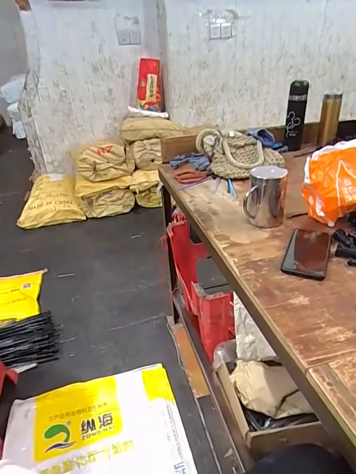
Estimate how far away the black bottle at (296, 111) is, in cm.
116.6
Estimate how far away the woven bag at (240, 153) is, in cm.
103.7
